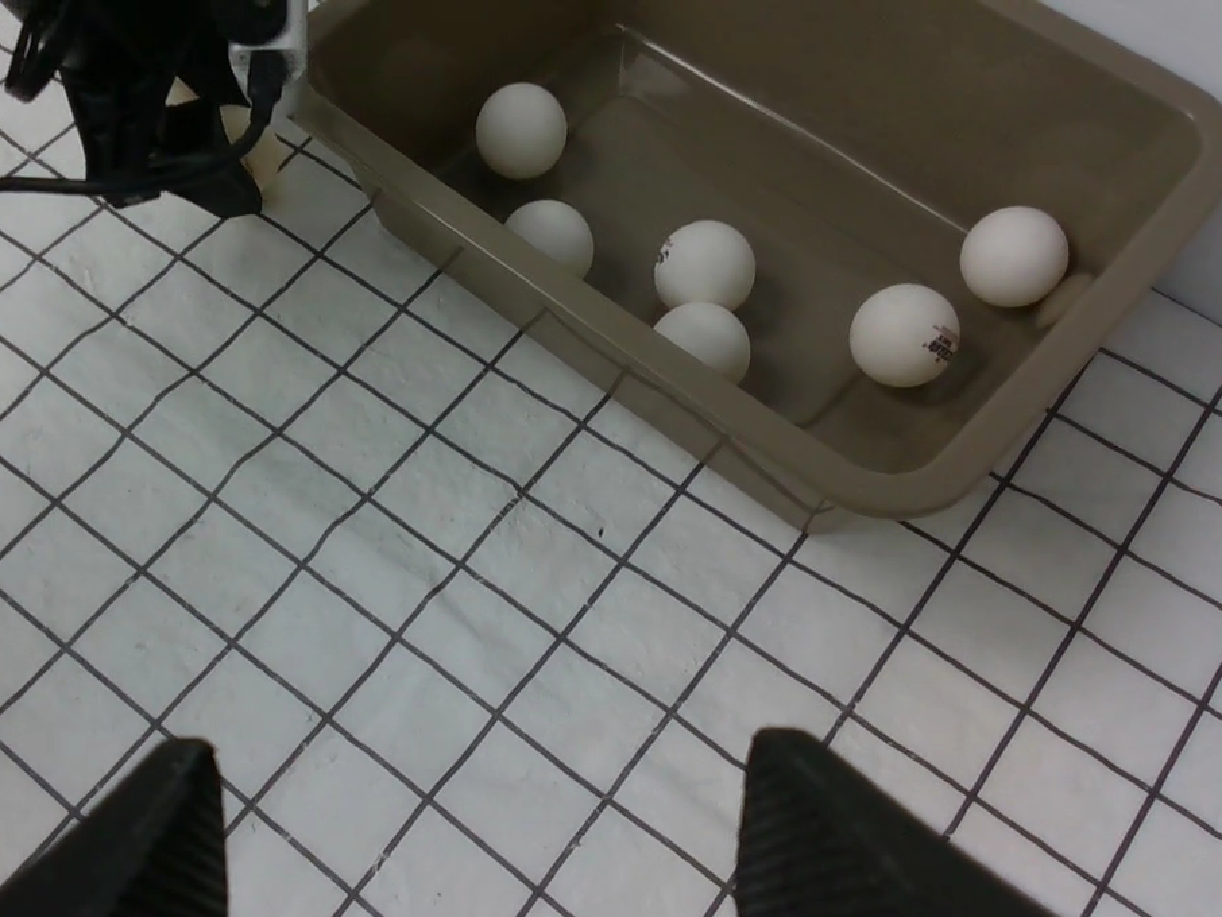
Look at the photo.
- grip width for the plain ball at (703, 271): 0.04 m.
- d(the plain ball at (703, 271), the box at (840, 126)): 0.11 m.
